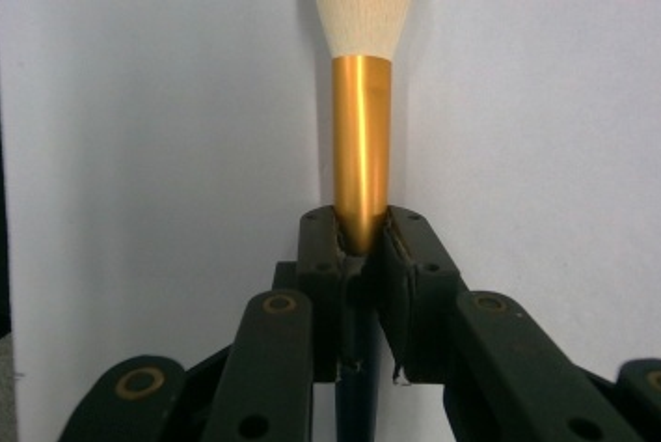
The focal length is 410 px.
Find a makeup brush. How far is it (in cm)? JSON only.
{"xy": [364, 23], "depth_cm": 8.3}
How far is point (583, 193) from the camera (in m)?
0.110
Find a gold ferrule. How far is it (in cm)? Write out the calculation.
Position in the image: (360, 71)
Opposite edges: (361, 56), (361, 254)
Apparent size = 254 - 56 = 198 px
Actual size ≈ 4.3 cm
Depth = focal length × actual size / apparent size = 410 × 4.3 / 198 = 8.9 cm
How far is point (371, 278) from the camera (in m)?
0.092
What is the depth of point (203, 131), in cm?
11.1
